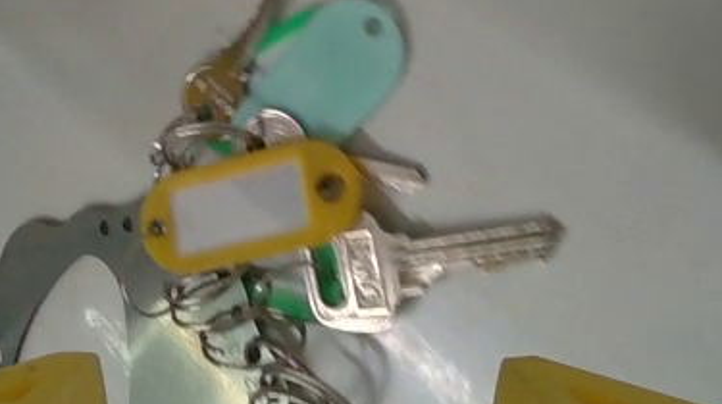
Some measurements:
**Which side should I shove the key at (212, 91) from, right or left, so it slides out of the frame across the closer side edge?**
Right

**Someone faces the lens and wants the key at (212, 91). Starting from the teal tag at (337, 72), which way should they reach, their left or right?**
Right

